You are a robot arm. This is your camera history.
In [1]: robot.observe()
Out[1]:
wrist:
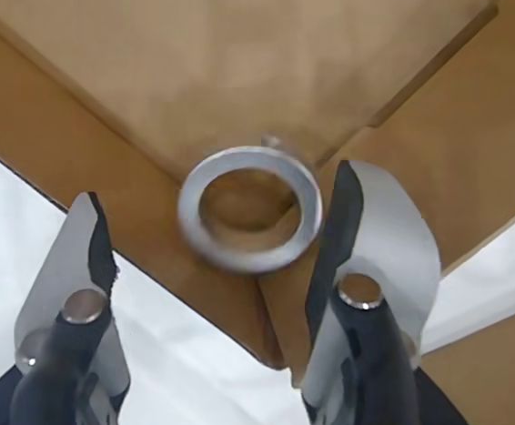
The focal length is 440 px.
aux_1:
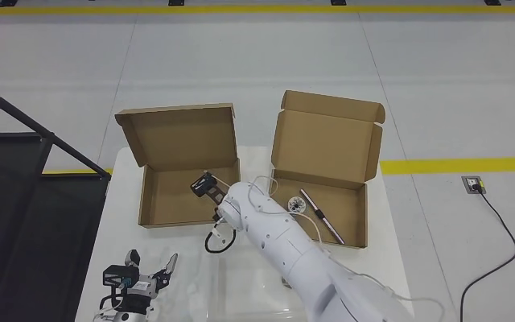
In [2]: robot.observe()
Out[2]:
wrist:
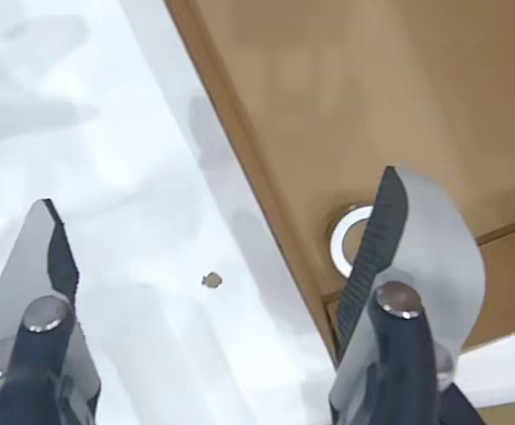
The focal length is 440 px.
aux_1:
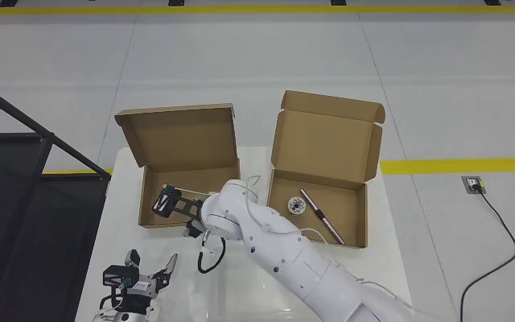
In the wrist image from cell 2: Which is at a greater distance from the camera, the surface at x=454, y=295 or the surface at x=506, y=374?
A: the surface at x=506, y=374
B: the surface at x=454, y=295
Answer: A
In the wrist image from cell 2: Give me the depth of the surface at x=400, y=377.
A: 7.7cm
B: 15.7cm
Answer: A
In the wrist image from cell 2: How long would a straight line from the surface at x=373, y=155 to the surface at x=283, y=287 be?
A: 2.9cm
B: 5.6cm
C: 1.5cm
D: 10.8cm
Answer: D
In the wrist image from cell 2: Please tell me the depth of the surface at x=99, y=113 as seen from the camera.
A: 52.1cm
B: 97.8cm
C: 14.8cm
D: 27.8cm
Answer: D
